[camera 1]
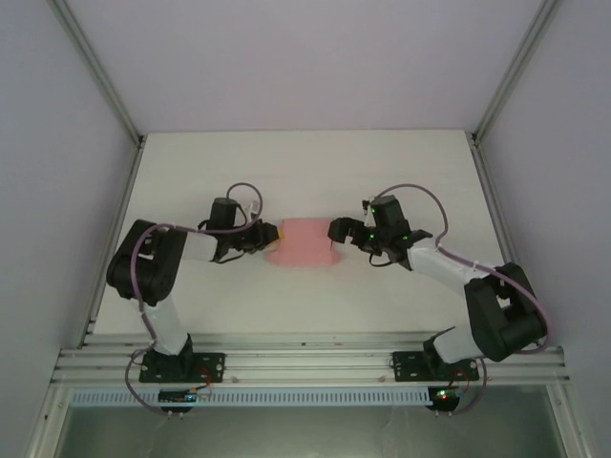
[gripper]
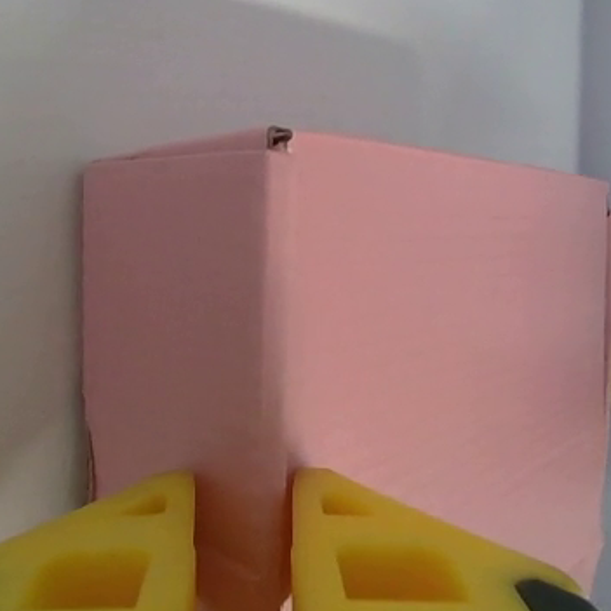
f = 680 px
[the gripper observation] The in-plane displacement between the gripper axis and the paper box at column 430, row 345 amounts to 3.7 cm right and 0.2 cm up.
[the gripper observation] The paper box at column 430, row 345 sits 12.7 cm from the camera.
